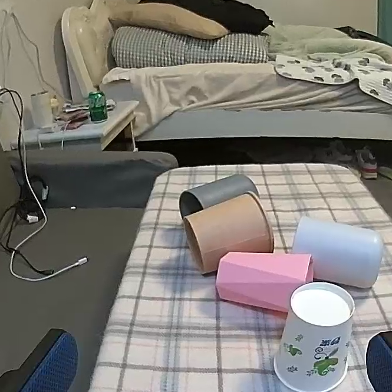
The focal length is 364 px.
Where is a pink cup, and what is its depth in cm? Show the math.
Position in the image: (264, 280)
Endpoints: (264, 309), (264, 253)
Apparent size = 309 - 253 = 56 px
True size ≈ 5.9 cm
Depth = focal length · true size / apparent size = 364 · 5.9 / 56 = 38.4 cm
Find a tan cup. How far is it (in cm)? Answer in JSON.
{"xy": [229, 229], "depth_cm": 41.6}
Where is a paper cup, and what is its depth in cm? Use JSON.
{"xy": [314, 340], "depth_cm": 27.0}
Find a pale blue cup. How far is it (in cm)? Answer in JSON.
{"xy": [340, 254], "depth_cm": 38.8}
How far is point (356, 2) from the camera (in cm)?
255.8
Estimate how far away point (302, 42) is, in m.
2.001
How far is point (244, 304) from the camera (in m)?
0.403
